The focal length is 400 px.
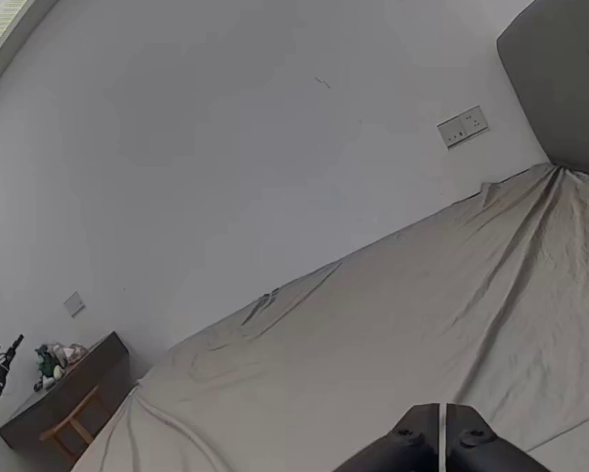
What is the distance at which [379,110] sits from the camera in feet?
4.740

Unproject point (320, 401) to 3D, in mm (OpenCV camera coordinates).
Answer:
(34, 309, 719)

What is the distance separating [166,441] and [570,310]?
1003mm

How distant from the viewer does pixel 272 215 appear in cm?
167.9

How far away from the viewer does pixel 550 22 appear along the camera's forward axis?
0.665 metres

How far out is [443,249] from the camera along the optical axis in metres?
1.053

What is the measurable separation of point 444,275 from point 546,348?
449 millimetres

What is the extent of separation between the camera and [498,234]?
91.1 cm

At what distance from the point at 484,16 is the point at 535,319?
1.236 m

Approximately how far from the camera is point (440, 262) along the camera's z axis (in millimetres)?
983

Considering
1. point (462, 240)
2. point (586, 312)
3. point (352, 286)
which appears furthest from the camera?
point (352, 286)

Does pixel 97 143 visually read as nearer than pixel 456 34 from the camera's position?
No

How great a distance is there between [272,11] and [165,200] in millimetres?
913

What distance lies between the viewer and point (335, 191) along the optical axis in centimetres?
157.7

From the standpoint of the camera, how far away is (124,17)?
5.363 ft

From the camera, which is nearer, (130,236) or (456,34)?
(456,34)

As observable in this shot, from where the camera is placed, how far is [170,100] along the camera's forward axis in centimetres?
166.9

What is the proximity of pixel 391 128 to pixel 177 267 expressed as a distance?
3.757 feet

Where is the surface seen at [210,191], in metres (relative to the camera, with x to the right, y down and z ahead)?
(-0.368, -0.187, 1.725)

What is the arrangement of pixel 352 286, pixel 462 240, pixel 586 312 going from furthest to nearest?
pixel 352 286
pixel 462 240
pixel 586 312

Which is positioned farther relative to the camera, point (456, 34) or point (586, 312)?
point (456, 34)

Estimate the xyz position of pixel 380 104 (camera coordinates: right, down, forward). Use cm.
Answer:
(30.4, -49.9, 143.7)

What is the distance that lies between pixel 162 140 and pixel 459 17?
1.315 meters
